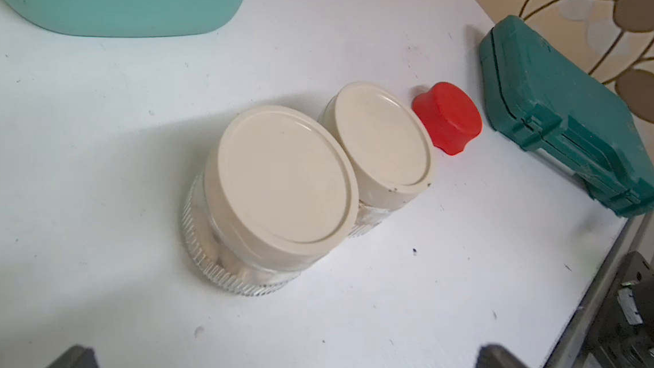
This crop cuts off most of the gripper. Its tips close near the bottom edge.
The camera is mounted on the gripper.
* **the jars located at column 281, row 180 lateral position vs fingertips:** 0.3 centimeters to the left.
* **the jars located at column 281, row 180 approach-axis distance ahead of gripper:** 10.0 centimeters.
